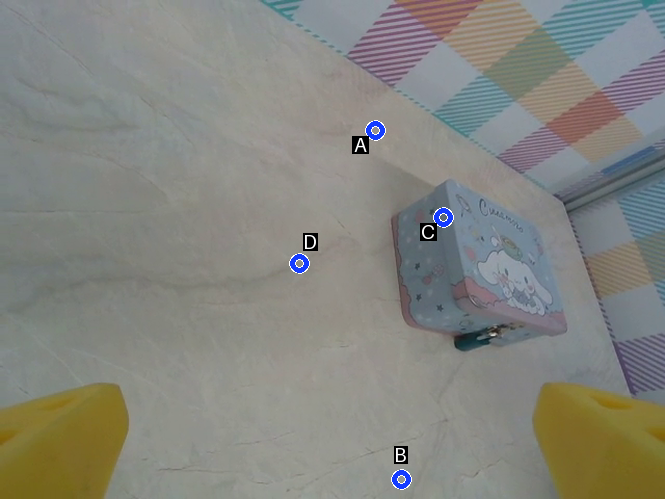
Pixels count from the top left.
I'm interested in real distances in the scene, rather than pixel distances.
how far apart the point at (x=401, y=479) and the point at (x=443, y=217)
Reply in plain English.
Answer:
That's roughly 0.221 meters.
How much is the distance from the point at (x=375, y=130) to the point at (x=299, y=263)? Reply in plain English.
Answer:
My estimate is 0.233 meters.
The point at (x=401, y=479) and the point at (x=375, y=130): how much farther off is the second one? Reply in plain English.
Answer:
It's 0.179 meters farther away.
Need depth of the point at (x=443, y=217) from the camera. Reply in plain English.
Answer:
The depth is 0.373 meters.
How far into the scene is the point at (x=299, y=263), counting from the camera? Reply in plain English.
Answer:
Looks like 0.334 meters.
